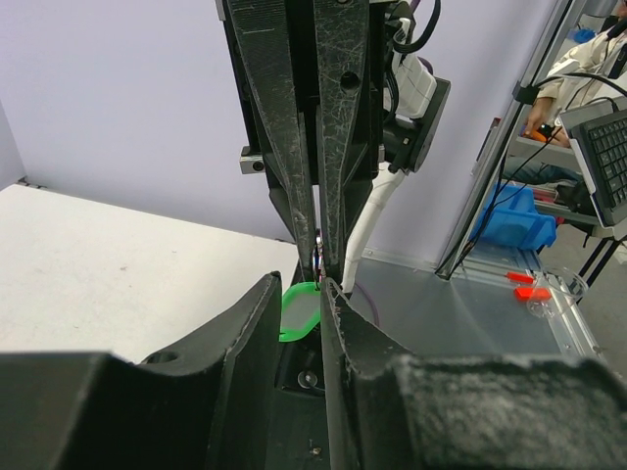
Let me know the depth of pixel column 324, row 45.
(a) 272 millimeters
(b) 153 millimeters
b
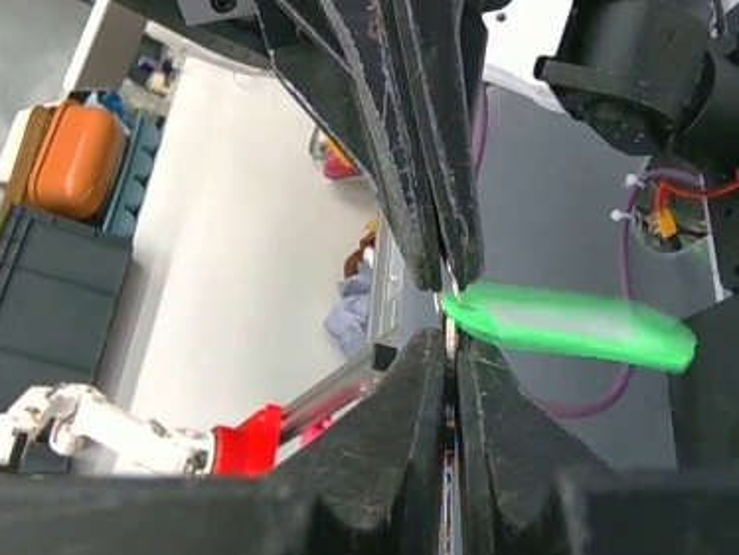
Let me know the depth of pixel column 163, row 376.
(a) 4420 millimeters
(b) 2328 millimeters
b
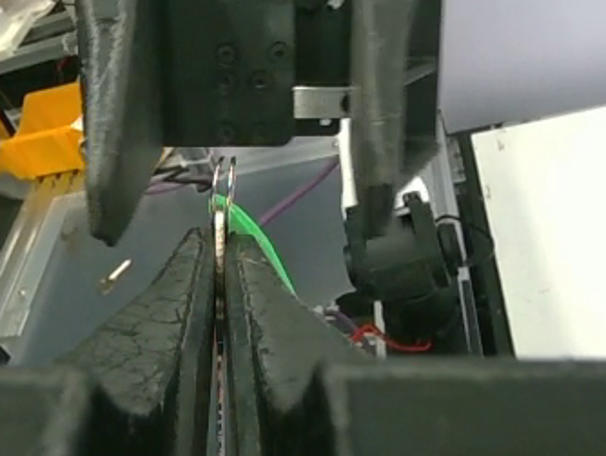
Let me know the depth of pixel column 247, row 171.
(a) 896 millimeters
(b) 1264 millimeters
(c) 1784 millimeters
a
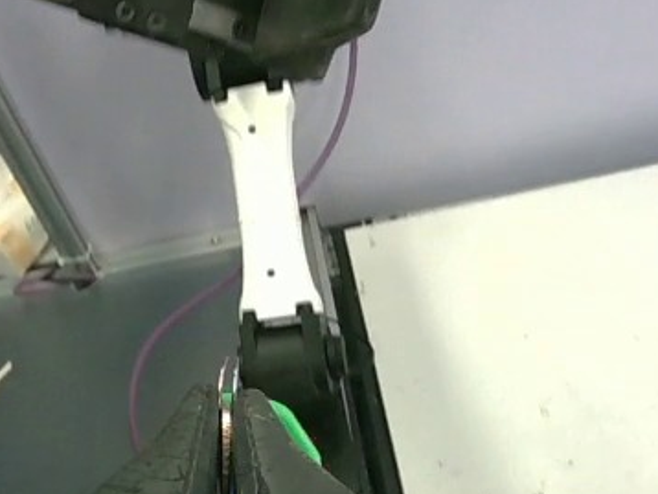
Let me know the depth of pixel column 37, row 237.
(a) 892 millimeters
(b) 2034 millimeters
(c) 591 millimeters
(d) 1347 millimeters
a
